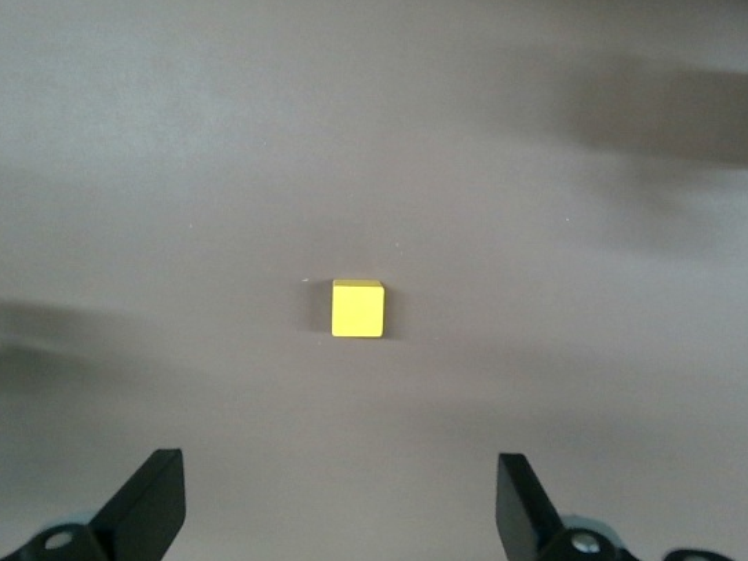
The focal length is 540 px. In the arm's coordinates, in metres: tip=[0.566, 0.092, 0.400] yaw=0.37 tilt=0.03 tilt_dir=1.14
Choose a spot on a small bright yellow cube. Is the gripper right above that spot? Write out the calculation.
Small bright yellow cube: pixel (357, 298)
Spot straight below the gripper: (357, 300)
Offset right in the picture ≈ 0.001 m
Offset up in the picture ≈ 0.002 m
Picture right, in the arm's axes = (cos(yaw), sin(yaw)) = (cos(0.37), sin(0.37)) = (0.932, 0.362)
Picture up, in the arm's axes = (-sin(yaw), cos(yaw)) = (-0.362, 0.932)
Move = offset right × picture right + offset up × picture up = 0.001 × (0.932, 0.362) + 0.002 × (-0.362, 0.932) = (0.000, 0.002) m
Goal = tip + move = (0.566, 0.092) + (0.000, 0.002) = (0.566, 0.094) m
Length of the move = √(0.000² + 0.002²) = 0.002 m
Lined up (within 0.02 m)? 0.002 < 0.02, so yes
